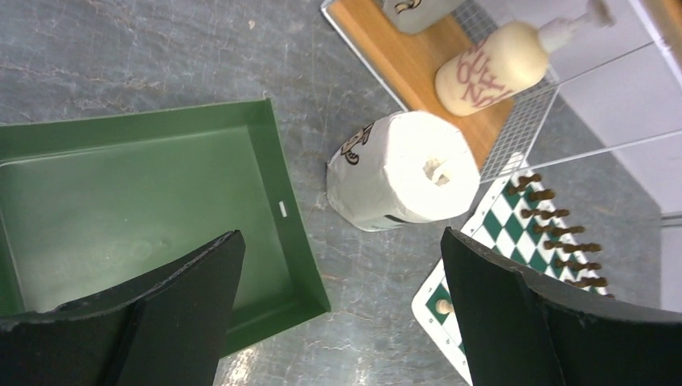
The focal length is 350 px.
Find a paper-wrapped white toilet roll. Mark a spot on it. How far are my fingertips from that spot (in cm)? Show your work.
Where the fingertips would meet: pixel (342, 237), depth ≈ 14.9 cm
Paper-wrapped white toilet roll: pixel (404, 177), depth ≈ 28.4 cm
Ahead = object depth − fingertip depth = 28.4 − 14.9 = 13.5 cm
Right of the fingertips ≈ 4.9 cm
Down from the fingertips ≈ -3.2 cm
Straight-line distance = √(ahead² + right² + down²) = √(13.5² + 4.9² + (-3.2)²) = 14.7 cm
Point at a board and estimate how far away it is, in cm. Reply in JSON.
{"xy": [498, 227], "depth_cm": 50.2}
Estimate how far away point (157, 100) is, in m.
0.300
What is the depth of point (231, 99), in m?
0.334
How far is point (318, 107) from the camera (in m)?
0.383
